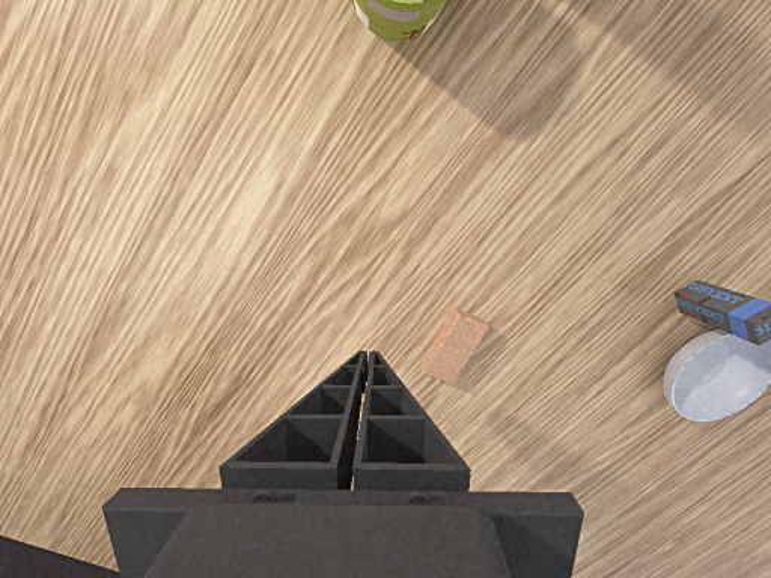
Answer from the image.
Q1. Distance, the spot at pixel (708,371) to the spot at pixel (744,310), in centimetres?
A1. Roughly 9.7 cm

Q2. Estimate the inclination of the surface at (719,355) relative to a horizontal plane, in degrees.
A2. Roughly 0°

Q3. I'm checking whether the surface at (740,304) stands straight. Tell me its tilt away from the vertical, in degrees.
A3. Roughly 0°

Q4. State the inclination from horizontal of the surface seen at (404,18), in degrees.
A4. Roughly 87°

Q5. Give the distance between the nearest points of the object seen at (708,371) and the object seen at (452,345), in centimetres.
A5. Roughly 15.2 cm

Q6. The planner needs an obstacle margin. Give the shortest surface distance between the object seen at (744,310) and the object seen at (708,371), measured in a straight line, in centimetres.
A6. Roughly 1.6 cm

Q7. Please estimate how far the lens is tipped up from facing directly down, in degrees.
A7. Roughly 20°

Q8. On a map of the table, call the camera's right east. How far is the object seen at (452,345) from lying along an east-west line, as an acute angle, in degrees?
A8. Roughly 65°

